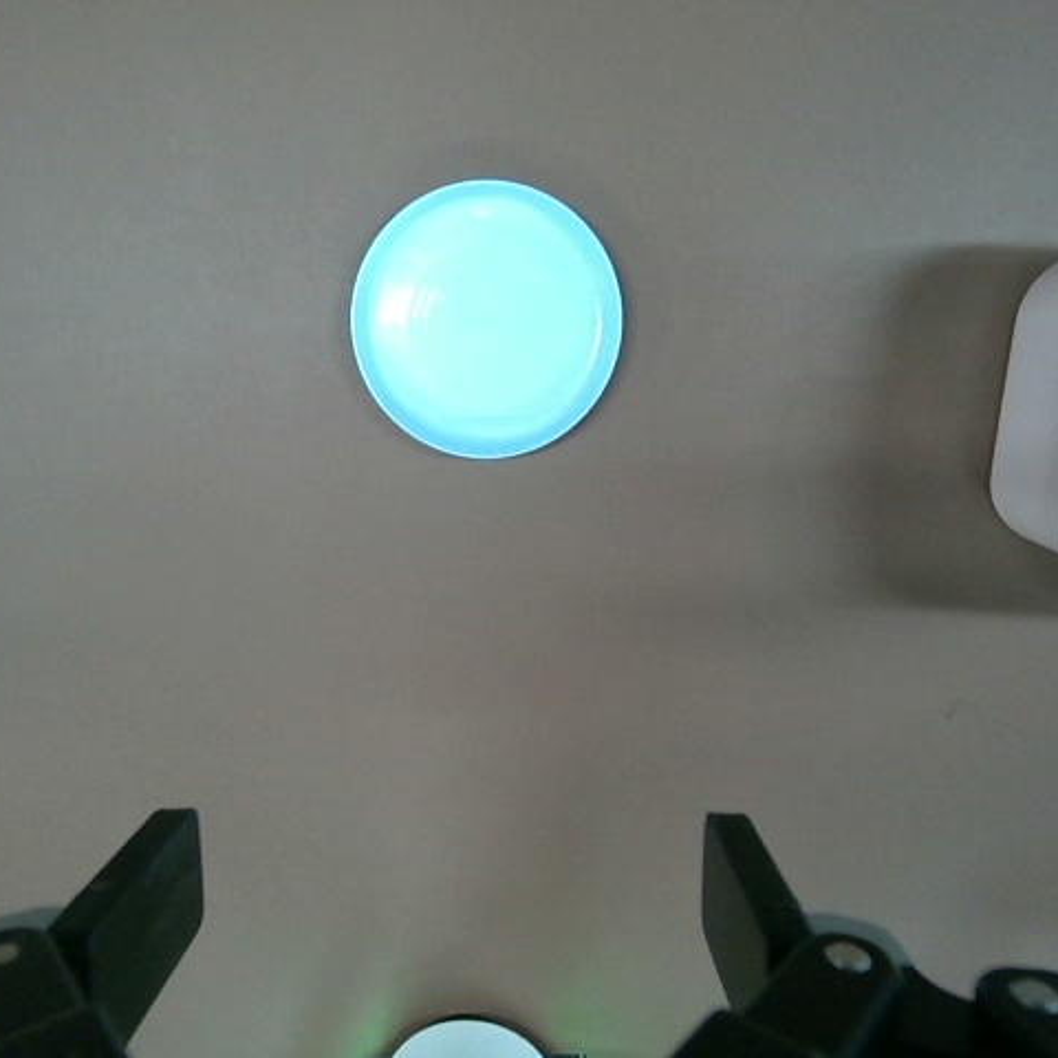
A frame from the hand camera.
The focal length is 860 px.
how wide would u say the light blue plate near (486, 303) is
A: 9.3cm
B: 18.5cm
C: 36.8cm
D: 4.7cm
B: 18.5cm
